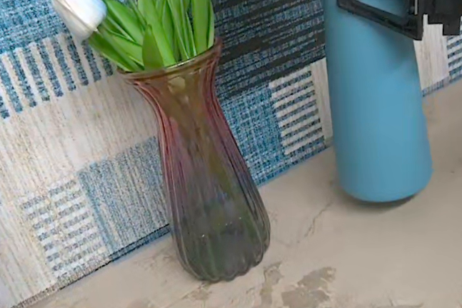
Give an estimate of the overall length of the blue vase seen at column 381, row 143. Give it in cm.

Along its longest axis, the blue vase seen at column 381, row 143 measures 18.1 cm.

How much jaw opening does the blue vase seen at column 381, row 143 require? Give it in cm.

A grasp on the blue vase seen at column 381, row 143 requires a jaw opening of about 9.1 cm.

